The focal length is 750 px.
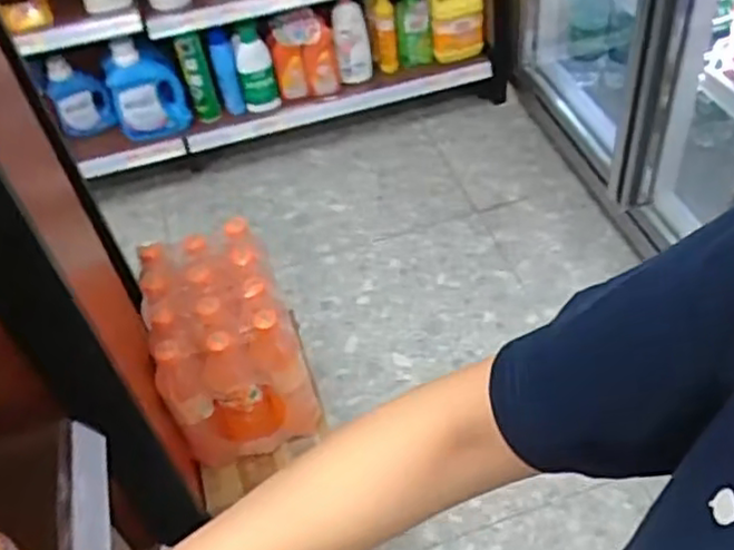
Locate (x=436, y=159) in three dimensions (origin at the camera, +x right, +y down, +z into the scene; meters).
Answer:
(0.228, -0.380, 2.442)

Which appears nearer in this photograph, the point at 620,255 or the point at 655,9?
the point at 655,9

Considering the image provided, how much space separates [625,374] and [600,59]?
225.2cm

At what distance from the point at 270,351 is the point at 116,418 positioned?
199 millimetres

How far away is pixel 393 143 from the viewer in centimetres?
262.4

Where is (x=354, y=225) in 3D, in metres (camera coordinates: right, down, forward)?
(-0.034, -0.148, 2.219)

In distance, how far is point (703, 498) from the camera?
0.245m

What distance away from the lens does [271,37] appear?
7.139 ft

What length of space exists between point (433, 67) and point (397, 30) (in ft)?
0.694

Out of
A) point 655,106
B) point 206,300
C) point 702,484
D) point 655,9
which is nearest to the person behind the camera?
point 702,484

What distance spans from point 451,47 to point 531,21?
268 millimetres

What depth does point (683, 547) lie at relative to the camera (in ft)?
0.838

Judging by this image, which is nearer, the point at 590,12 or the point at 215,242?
the point at 215,242

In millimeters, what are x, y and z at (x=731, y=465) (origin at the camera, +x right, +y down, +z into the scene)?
(117, 61, 237)

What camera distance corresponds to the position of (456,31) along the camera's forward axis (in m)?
2.387

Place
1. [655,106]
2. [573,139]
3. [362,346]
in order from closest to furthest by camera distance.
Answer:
[655,106] < [362,346] < [573,139]

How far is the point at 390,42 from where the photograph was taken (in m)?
2.423

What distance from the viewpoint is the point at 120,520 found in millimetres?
989

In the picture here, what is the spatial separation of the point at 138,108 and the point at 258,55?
373 millimetres

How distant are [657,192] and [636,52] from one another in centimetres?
44.2

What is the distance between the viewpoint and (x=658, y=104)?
1.689 m

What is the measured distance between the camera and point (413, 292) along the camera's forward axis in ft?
6.639

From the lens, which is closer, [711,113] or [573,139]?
[711,113]
